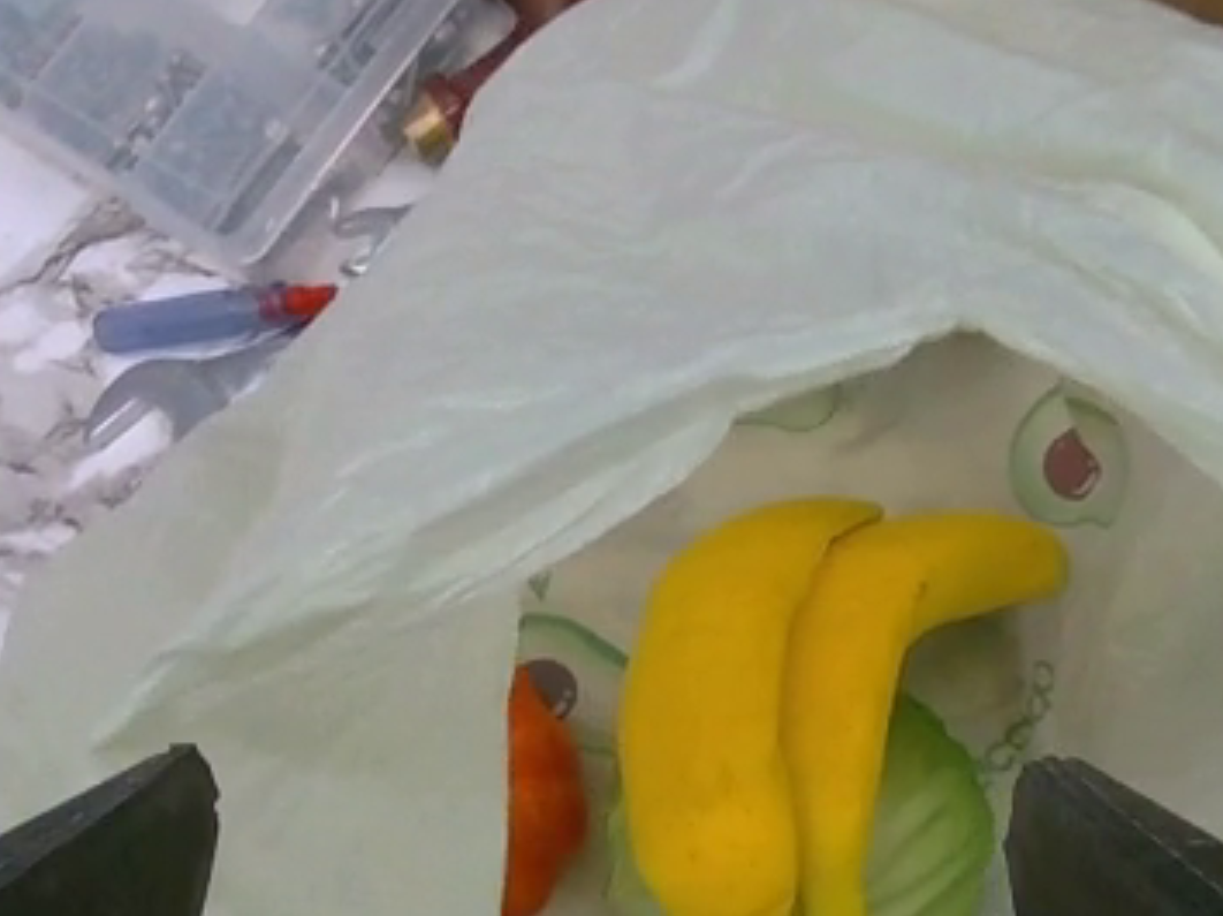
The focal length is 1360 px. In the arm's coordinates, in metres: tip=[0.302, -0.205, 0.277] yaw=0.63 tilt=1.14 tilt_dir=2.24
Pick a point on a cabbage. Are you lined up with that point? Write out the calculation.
Cabbage: pixel (931, 855)
Spot straight below the gripper: (703, 882)
Gap right in the picture ~ 0.050 m
Gap up in the picture ~ 0.011 m
Picture right, in the arm's axes = (cos(yaw), sin(yaw)) = (cos(0.63), sin(0.63)) = (0.808, 0.589)
Picture up, in the arm's axes = (-sin(yaw), cos(yaw)) = (-0.589, 0.808)
Move = gap right * picture right + gap up * picture up = 0.050 * (0.808, 0.589) + 0.011 * (-0.589, 0.808) = (0.034, 0.038) m
Target = tip + move = (0.302, -0.205) + (0.034, 0.038) = (0.336, -0.167) m
Length of the move = sqrt(0.034**2 + 0.038**2) = 0.051 m
Lined up (within 0.02 m)? 0.051 >= 0.02, so no
